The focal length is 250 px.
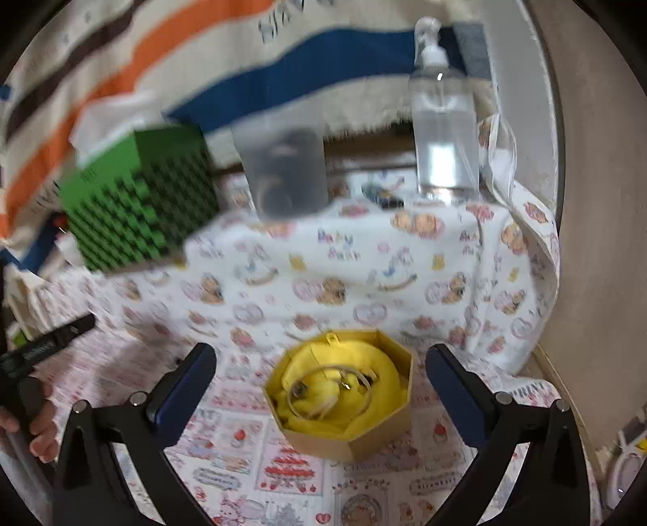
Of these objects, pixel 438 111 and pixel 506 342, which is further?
pixel 506 342

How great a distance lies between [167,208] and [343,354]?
0.739ft

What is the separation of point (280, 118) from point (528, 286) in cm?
32.4

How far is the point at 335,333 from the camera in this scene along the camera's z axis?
24.1 cm

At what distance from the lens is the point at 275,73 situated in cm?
21.3

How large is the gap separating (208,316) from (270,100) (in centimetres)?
26.8

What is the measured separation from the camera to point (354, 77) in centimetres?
18.4

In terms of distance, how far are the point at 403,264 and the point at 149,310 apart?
0.320 meters

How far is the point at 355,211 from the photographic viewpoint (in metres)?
0.227

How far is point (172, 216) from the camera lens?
21.5 cm

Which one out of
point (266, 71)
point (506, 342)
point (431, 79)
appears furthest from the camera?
point (506, 342)

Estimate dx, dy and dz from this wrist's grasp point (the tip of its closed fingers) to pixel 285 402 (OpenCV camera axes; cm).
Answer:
(-3.1, 7.0, 5.4)

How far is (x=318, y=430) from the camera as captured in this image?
15.0 centimetres

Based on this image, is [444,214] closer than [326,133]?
Yes

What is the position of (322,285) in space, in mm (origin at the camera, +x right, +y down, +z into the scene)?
(1, 13, 242)

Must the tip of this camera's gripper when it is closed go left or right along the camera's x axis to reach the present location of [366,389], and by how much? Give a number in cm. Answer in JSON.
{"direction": "right", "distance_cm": 3.7}

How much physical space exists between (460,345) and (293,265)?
21.3 centimetres

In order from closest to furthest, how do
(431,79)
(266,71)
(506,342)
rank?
(431,79)
(266,71)
(506,342)

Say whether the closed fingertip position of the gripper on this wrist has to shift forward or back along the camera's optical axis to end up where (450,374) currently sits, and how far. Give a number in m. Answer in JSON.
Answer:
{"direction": "back", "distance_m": 0.051}

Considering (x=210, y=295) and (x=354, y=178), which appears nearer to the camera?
(x=210, y=295)

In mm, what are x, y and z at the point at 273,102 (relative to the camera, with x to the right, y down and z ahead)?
(-57, -199, 237)

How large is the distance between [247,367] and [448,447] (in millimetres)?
220

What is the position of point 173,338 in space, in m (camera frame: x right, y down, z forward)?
(-0.213, 0.094, 0.301)

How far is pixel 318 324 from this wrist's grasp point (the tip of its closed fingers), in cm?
13.8

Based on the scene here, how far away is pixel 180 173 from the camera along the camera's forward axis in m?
0.224

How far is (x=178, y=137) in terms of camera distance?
8.40 inches

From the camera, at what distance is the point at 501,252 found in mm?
200
